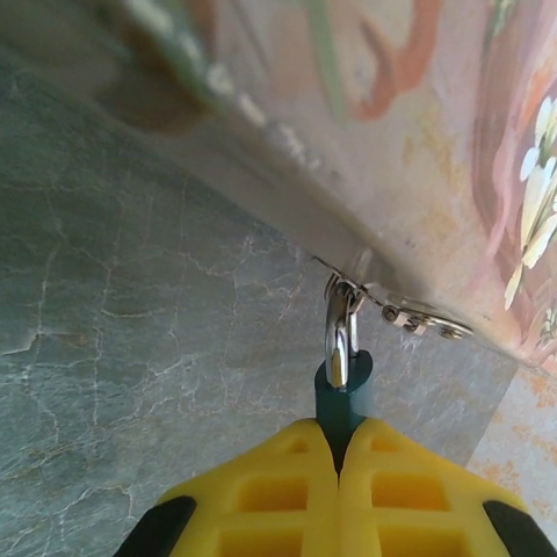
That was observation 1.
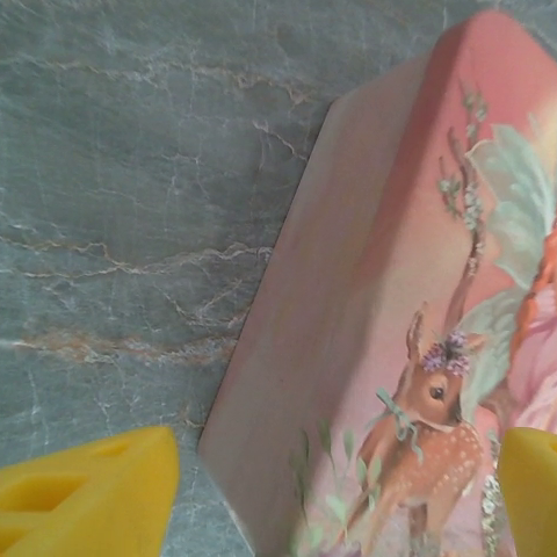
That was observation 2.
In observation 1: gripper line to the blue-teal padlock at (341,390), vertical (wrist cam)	0.012 meters up.
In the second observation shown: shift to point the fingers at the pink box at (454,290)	0.033 meters to the right, then 0.013 meters up.
